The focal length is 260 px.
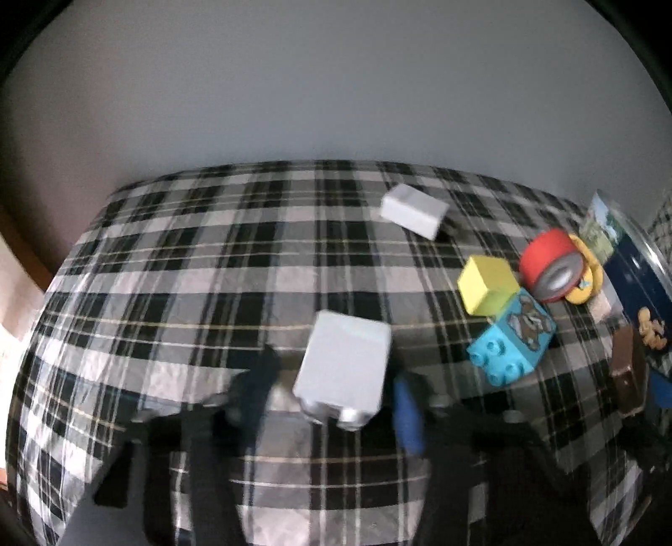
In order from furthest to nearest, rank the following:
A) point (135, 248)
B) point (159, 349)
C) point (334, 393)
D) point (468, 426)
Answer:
point (135, 248)
point (159, 349)
point (334, 393)
point (468, 426)

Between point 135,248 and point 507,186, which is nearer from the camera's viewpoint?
point 135,248

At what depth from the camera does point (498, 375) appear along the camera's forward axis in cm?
10.7

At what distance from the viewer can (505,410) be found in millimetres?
105

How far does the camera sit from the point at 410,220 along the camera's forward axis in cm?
18.3

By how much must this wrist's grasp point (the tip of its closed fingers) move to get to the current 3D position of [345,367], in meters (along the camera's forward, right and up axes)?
(-0.036, 0.007, 0.005)

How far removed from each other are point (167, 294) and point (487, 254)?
242 mm

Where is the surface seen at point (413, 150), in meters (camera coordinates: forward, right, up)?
(0.266, 0.102, 0.164)

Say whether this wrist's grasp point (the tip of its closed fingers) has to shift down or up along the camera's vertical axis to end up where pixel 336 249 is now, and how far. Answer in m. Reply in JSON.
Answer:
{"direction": "up", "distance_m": 0.061}

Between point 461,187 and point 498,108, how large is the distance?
127 mm

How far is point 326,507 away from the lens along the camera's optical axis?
0.081 meters

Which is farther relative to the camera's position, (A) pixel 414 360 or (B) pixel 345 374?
(A) pixel 414 360

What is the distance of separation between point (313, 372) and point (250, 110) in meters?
0.272

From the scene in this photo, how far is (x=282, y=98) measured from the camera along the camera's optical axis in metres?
0.217

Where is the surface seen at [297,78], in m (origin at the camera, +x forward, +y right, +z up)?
(0.200, -0.031, 0.215)

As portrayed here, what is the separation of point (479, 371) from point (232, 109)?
0.324 meters

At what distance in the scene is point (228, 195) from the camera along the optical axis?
22.1 centimetres

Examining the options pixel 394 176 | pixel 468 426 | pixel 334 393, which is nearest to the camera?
pixel 468 426

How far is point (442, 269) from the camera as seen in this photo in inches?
6.60

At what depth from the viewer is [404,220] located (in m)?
0.186

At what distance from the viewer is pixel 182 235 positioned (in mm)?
186

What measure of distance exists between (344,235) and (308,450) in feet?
0.469

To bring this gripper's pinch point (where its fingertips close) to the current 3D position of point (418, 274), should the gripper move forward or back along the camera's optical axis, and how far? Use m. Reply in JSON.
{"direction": "forward", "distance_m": 0.034}

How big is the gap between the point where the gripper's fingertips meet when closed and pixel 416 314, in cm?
5.7

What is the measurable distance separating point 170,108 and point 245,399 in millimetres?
315

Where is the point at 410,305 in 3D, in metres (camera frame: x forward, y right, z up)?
(0.148, 0.049, -0.011)

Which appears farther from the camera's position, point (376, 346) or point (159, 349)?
point (159, 349)
